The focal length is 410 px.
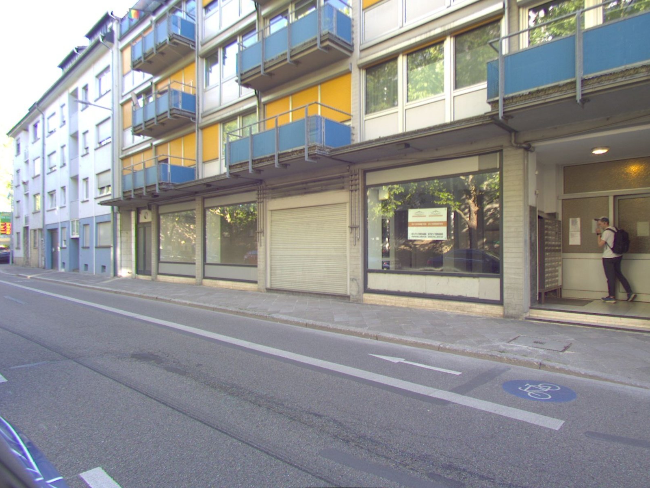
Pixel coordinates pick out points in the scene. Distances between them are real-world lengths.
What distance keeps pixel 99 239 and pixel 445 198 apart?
20.0 meters

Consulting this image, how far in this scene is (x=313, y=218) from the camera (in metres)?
11.7

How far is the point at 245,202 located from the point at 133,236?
30.0ft

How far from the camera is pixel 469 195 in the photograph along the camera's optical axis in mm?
14770

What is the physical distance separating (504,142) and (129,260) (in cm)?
1986

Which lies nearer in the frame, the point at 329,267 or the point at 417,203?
the point at 329,267

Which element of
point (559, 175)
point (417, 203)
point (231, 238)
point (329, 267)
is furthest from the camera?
point (231, 238)

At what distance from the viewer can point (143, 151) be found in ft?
64.3

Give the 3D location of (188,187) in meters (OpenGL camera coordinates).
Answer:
(-4.84, 1.96, -14.65)

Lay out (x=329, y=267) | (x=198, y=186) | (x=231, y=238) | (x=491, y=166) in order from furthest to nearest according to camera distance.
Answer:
(x=231, y=238), (x=198, y=186), (x=329, y=267), (x=491, y=166)

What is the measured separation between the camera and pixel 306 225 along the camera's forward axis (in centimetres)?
1200

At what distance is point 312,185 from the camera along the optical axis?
38.0 feet

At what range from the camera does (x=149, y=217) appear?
63.8ft

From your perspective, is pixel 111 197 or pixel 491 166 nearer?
pixel 491 166

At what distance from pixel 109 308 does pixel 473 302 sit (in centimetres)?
950

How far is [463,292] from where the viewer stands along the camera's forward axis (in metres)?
8.55

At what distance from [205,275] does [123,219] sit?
28.3 feet

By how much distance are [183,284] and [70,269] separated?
622 inches

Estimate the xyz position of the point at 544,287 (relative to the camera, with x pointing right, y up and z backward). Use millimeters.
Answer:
(4511, -859, -8123)

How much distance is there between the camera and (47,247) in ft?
106

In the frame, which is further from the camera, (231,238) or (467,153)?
(231,238)

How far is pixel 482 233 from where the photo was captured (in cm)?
1594

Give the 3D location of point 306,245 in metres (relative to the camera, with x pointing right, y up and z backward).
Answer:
(-0.54, -0.06, -11.93)
